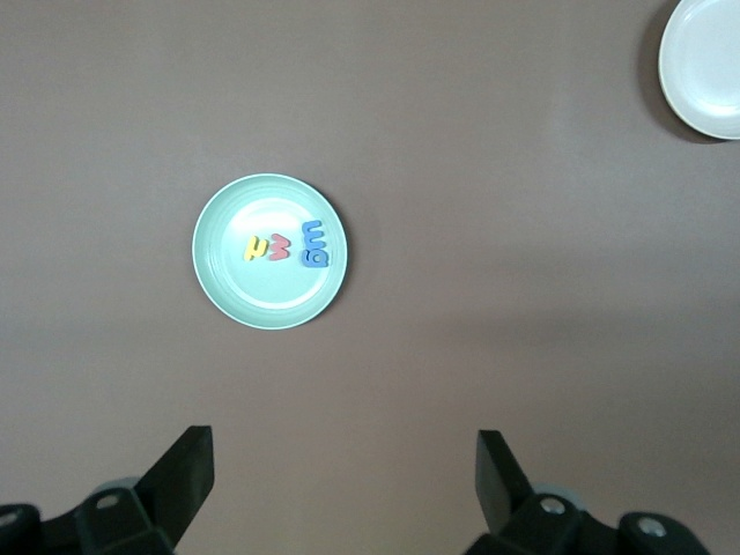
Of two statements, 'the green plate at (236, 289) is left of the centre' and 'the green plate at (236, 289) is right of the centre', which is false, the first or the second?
The second
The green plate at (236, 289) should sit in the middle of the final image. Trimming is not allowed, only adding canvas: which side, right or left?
Left
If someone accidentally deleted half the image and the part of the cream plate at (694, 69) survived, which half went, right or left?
Left
